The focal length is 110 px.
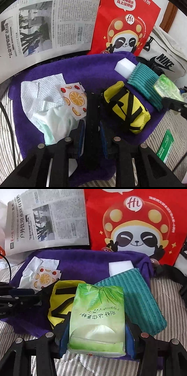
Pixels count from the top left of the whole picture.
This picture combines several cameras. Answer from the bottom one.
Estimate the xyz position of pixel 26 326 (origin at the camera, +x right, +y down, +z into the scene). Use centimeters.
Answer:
(-11.7, 7.5, 14.8)

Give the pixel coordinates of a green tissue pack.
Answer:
[97, 318]

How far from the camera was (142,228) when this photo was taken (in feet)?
0.603

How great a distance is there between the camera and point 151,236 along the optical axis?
0.188 m

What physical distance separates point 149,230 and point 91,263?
0.160m

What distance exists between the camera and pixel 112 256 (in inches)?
9.55

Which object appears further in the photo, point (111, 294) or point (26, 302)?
point (26, 302)

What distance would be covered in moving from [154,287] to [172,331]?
0.351 feet

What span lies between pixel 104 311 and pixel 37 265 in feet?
0.868

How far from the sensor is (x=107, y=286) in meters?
0.117

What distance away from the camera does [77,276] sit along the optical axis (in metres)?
0.250

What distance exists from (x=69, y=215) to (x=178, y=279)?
0.306m

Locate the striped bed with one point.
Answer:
[182,342]

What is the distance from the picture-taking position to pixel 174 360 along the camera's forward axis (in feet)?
0.133

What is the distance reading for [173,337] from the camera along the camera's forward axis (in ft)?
0.456

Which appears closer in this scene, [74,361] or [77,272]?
[74,361]

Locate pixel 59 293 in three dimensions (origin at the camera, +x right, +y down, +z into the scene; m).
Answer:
(-0.064, 0.020, 0.195)

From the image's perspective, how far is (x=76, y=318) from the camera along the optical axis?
95 millimetres

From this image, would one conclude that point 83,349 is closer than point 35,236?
Yes
